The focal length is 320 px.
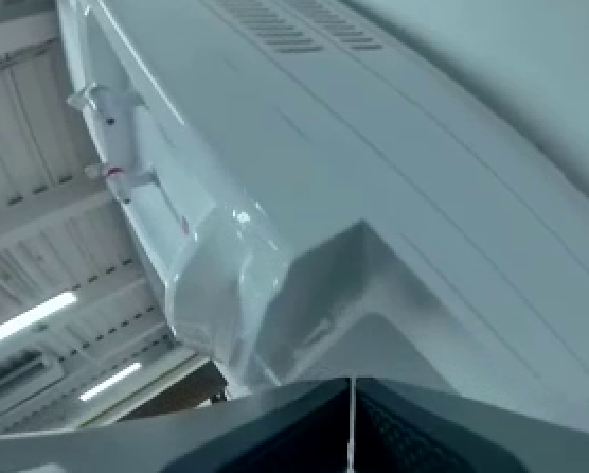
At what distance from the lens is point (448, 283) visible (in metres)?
0.130

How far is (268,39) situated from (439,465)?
0.273 m

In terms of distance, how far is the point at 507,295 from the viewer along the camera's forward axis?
0.134 m

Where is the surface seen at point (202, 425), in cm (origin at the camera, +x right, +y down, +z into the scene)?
(-2.6, 5.0, 8.0)

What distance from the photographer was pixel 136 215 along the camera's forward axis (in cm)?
44.2

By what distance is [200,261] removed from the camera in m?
0.173

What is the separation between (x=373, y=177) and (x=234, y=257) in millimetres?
82

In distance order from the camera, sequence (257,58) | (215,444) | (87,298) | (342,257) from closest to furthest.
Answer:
(215,444), (342,257), (257,58), (87,298)

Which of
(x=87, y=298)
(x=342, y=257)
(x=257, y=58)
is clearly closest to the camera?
(x=342, y=257)

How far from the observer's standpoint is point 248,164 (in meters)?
0.146

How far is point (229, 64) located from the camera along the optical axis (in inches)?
7.64

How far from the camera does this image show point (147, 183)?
389 millimetres

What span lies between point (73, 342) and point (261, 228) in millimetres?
5352

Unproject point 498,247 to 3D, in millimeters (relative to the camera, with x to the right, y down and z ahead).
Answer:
(110, 7, 152)

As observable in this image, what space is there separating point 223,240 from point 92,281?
4.562 meters

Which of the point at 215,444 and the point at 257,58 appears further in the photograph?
the point at 257,58

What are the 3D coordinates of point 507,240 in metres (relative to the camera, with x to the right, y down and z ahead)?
(0.120, 0.003, 0.157)

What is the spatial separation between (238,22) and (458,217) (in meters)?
0.230

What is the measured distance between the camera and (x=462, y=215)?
0.524ft

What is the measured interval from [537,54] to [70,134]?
3.155m

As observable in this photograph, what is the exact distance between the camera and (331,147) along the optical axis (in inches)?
6.54

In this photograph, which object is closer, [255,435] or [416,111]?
[255,435]

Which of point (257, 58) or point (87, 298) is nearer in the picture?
point (257, 58)
